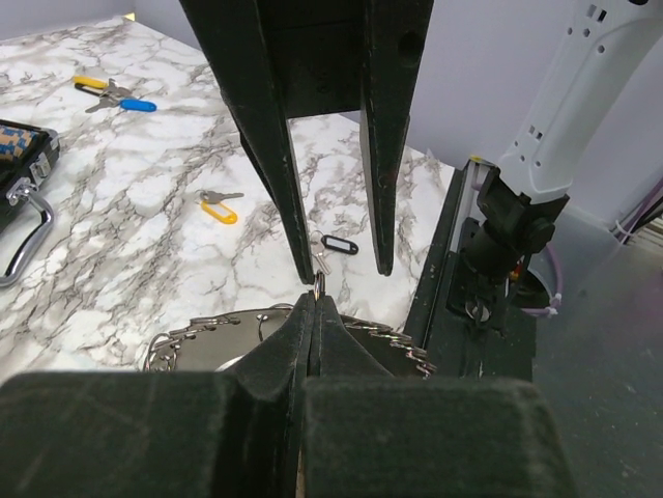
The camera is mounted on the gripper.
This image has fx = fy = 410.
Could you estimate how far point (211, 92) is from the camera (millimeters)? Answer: Close to 676 mm.
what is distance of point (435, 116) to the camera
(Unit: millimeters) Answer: Estimated at 743 mm.
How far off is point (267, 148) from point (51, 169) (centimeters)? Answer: About 42.8 cm.
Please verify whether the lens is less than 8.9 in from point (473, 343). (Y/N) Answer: N
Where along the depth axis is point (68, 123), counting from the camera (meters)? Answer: It's roughly 0.518 m from the lens.
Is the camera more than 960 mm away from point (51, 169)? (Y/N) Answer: N
